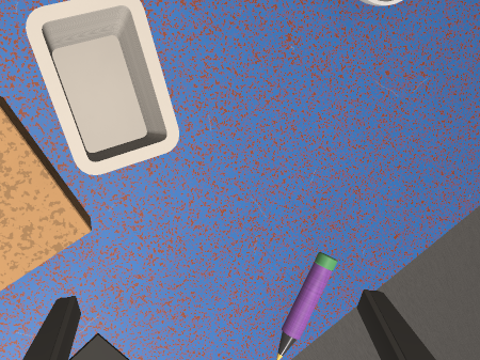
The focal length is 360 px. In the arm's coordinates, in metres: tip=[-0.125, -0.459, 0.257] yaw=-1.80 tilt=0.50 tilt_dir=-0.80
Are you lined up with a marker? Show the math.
Marker: at (305, 301)
Going straight down, the gripper lands at: (144, 205)
Offset right in the image ~ 0.145 m
Offset up in the image ~ -0.102 m
Image right, in the arm's axes = (cos(yaw), sin(yaw)) = (cos(-1.80), sin(-1.80)) = (-0.227, -0.974)
Image up, in the arm's axes = (-sin(yaw), cos(yaw)) = (0.974, -0.227)
Move = offset right * image right + offset up * image up = 0.145 * (-0.227, -0.974) + (-0.102) * (0.974, -0.227) = (-0.132, -0.118) m
New position = tip + move = (-0.125, -0.459) + (-0.132, -0.118) = (-0.257, -0.577) m
Distance to move = sqrt((-0.132)**2 + (-0.118)**2) = 0.177 m
Lined up (within 0.02 m)? 0.177 >= 0.02, so no
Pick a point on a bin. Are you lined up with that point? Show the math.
Bin: at (104, 81)
Going straight down, the gripper lands at: (144, 205)
Offset right in the image ~ -0.027 m
Offset up in the image ~ 0.096 m
Image right, in the arm's axes = (cos(yaw), sin(yaw)) = (cos(-1.80), sin(-1.80)) = (-0.227, -0.974)
Image up, in the arm's axes = (-sin(yaw), cos(yaw)) = (0.974, -0.227)
Move = offset right * image right + offset up * image up = -0.027 * (-0.227, -0.974) + 0.096 * (0.974, -0.227) = (0.100, 0.005) m
New position = tip + move = (-0.125, -0.459) + (0.100, 0.005) = (-0.025, -0.454) m
Distance to move = sqrt(0.100**2 + 0.005**2) = 0.100 m
Lined up (within 0.02 m)? 0.100 >= 0.02, so no
